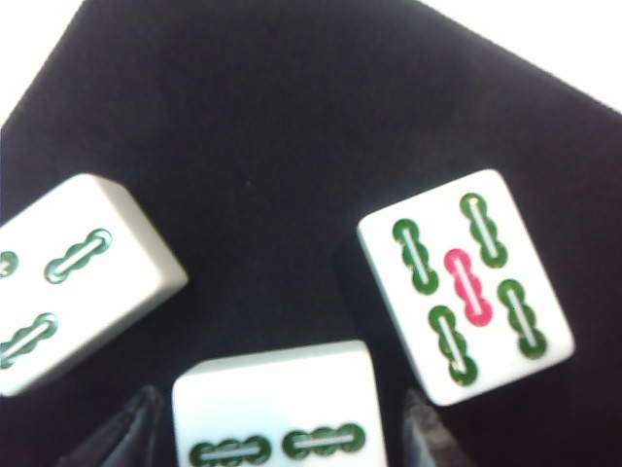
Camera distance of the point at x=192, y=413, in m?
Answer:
Approximately 0.093m.
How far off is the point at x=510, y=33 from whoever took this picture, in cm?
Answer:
The depth is 12.3cm.
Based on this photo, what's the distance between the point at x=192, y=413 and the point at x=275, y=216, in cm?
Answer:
Roughly 5.2cm in a straight line.
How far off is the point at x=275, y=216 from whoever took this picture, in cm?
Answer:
It's roughly 11.9cm from the lens.
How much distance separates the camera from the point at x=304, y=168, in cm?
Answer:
12.0cm from the camera.
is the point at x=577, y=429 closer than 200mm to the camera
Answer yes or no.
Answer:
Yes.
